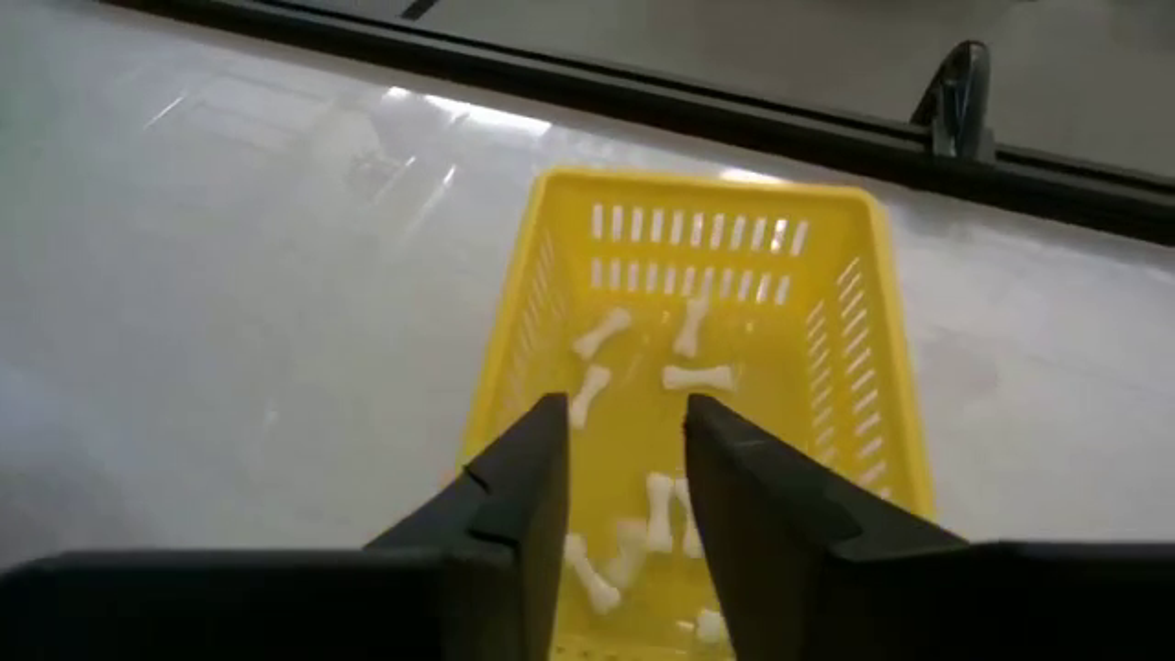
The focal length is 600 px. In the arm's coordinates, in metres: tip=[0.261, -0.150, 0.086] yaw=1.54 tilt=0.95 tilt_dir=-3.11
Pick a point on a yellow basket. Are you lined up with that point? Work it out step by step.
Yellow basket: pixel (836, 331)
Going straight down, the gripper lands at: (640, 547)
Gap right in the image: about 0.068 m
Gap up in the image: about 0.063 m
Image right, in the arm's axes = (cos(yaw), sin(yaw)) = (cos(1.54), sin(1.54)) = (0.031, 1.000)
Image up, in the arm's axes = (-sin(yaw), cos(yaw)) = (-1.000, 0.031)
Move = gap right * image right + gap up * image up = 0.068 * (0.031, 1.000) + 0.063 * (-1.000, 0.031) = (-0.061, 0.070) m
New position = tip + move = (0.261, -0.150) + (-0.061, 0.070) = (0.200, -0.080) m
Length of the move = sqrt((-0.061)^2 + 0.070^2) = 0.093 m
Lined up (within 0.02 m)? 0.093 >= 0.02, so no
